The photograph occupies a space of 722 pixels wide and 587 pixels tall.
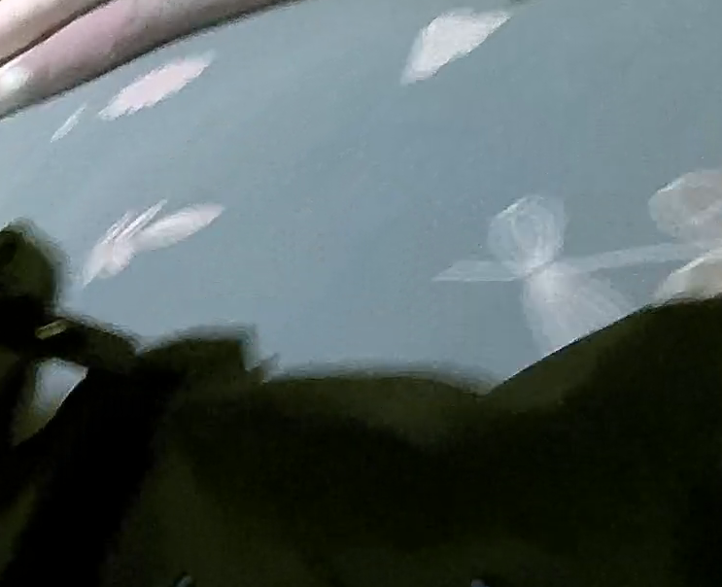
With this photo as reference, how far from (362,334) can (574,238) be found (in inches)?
3.92

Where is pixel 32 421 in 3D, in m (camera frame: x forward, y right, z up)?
(0.336, -0.167, -0.060)

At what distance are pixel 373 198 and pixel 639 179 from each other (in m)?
0.140

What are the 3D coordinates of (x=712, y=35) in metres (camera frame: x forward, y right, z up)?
(0.421, 0.231, 0.181)

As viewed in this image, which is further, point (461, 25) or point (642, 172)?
point (461, 25)

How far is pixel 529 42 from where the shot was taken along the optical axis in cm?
49.4

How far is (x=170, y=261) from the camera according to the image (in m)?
0.418

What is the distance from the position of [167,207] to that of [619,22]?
1.143 ft

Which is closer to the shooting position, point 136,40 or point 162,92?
point 162,92

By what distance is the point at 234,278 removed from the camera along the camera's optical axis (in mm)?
373

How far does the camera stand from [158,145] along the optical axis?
610mm

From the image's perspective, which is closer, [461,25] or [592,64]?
[592,64]

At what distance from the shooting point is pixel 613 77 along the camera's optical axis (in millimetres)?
412

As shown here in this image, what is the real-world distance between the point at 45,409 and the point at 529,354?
0.790 feet

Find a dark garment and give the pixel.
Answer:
(653,484)

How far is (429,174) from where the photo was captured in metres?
0.387

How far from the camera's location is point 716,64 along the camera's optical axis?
388 millimetres

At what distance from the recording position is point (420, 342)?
0.280m
